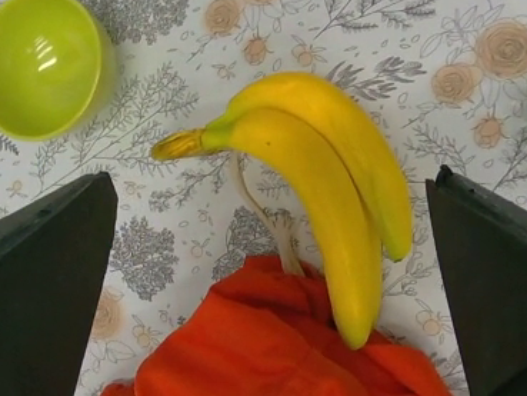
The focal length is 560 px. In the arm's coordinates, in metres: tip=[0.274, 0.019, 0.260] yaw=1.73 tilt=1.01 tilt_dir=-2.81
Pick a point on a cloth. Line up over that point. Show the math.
Cloth: pixel (256, 378)
Spot straight below the gripper: (360, 180)
Error right in the picture ~ -0.049 m
Error up in the picture ~ -0.101 m
Picture right, in the arm's axes = (cos(yaw), sin(yaw)) = (cos(1.73), sin(1.73)) = (-0.159, 0.987)
Picture up, in the arm's axes = (-sin(yaw), cos(yaw)) = (-0.987, -0.159)
Move = error right * picture right + error up * picture up = -0.049 * (-0.159, 0.987) + (-0.101) * (-0.987, -0.159) = (0.107, -0.032) m
Target = tip + move = (0.274, 0.019) + (0.107, -0.032) = (0.381, -0.013) m
Distance to move = sqrt(0.107**2 + (-0.032)**2) = 0.112 m
Already lined up (within 0.02 m)? 0.112 >= 0.02, so no
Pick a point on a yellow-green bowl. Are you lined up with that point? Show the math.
Yellow-green bowl: pixel (43, 59)
Spot straight below the gripper: (360, 180)
Error right in the picture ~ -0.250 m
Error up in the picture ~ 0.095 m
Picture right, in the arm's axes = (cos(yaw), sin(yaw)) = (cos(1.73), sin(1.73)) = (-0.159, 0.987)
Picture up, in the arm's axes = (-sin(yaw), cos(yaw)) = (-0.987, -0.159)
Move = error right * picture right + error up * picture up = -0.250 * (-0.159, 0.987) + 0.095 * (-0.987, -0.159) = (-0.054, -0.262) m
Target = tip + move = (0.274, 0.019) + (-0.054, -0.262) = (0.220, -0.243) m
Distance to move = sqrt((-0.054)**2 + (-0.262)**2) = 0.268 m
Lined up (within 0.02 m)? 0.268 >= 0.02, so no
